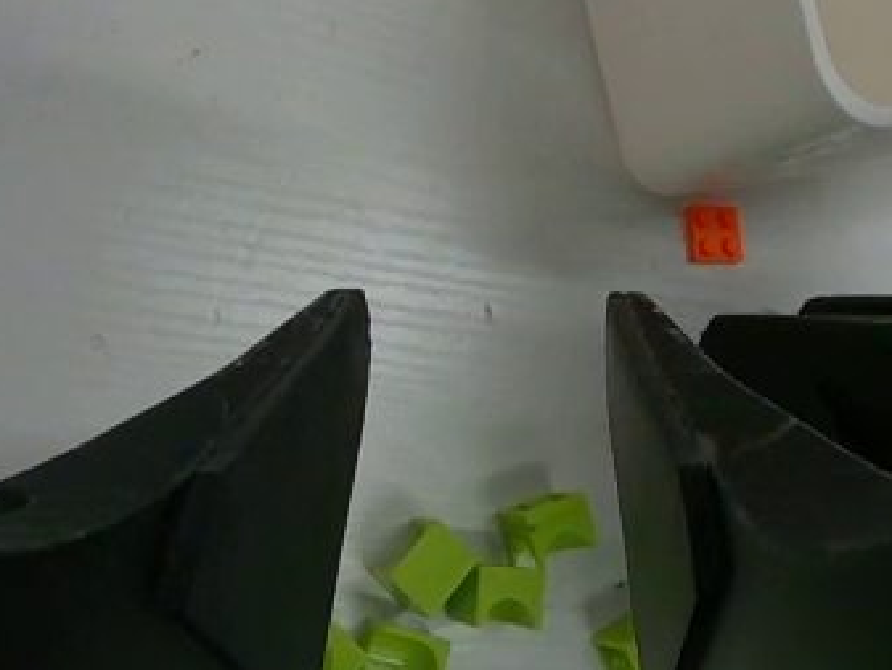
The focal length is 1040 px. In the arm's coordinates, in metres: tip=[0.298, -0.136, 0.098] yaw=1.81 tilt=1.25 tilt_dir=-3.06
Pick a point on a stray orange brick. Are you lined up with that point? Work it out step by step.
Stray orange brick: at (708, 223)
Where the gripper would land if it went straight down: (325, 396)
Error right in the image ≈ 0.104 m
Error up in the image ≈ 0.053 m
Image right, in the arm's axes = (cos(yaw), sin(yaw)) = (cos(1.81), sin(1.81)) = (-0.237, 0.972)
Image up, in the arm's axes = (-sin(yaw), cos(yaw)) = (-0.972, -0.237)
Move = error right · image right + error up · image up = 0.104 · (-0.237, 0.972) + 0.053 · (-0.972, -0.237) = (-0.076, 0.089) m
Goal = tip + move = (0.298, -0.136) + (-0.076, 0.089) = (0.222, -0.047) m
Length of the move = √((-0.076)² + 0.089²) = 0.117 m
Lined up (within 0.02 m)? 0.117 ≥ 0.02, so no
